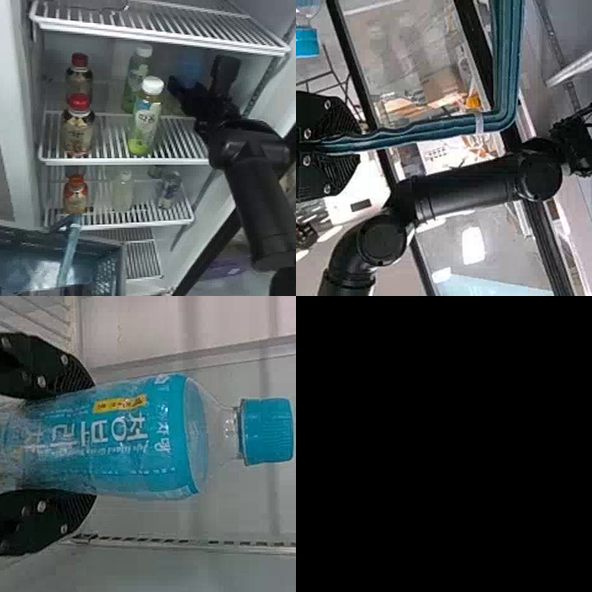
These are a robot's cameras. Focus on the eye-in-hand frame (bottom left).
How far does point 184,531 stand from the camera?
0.281m

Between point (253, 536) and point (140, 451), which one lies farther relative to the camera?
point (253, 536)

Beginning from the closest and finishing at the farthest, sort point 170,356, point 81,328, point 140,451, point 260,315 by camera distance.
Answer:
1. point 140,451
2. point 260,315
3. point 170,356
4. point 81,328

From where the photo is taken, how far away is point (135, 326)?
30.3 cm

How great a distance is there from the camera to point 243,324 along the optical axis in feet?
0.844

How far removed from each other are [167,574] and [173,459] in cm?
12.4

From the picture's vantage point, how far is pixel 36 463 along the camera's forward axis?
0.147m

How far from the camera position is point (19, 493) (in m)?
0.127

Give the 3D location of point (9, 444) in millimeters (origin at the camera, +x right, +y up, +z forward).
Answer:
(-70, 0, 153)

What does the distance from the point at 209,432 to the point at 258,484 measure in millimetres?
156

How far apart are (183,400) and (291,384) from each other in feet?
0.578

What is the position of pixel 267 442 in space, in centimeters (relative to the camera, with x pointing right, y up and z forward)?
(5.3, 0.1, 11.6)

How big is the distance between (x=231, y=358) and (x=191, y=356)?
0.137 ft

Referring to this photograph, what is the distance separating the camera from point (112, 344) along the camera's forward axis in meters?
0.313

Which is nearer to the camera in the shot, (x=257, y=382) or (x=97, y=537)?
(x=257, y=382)

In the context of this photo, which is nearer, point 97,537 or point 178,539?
point 178,539

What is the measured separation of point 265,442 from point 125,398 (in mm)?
67

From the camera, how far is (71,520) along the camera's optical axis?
0.157 m

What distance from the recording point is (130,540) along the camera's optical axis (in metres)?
0.280

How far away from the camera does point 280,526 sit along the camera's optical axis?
245 mm

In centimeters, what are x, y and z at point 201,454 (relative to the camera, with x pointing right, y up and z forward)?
(2.5, -0.5, 12.4)

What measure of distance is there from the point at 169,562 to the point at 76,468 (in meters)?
0.130

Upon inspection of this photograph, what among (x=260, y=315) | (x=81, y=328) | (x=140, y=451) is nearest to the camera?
(x=140, y=451)
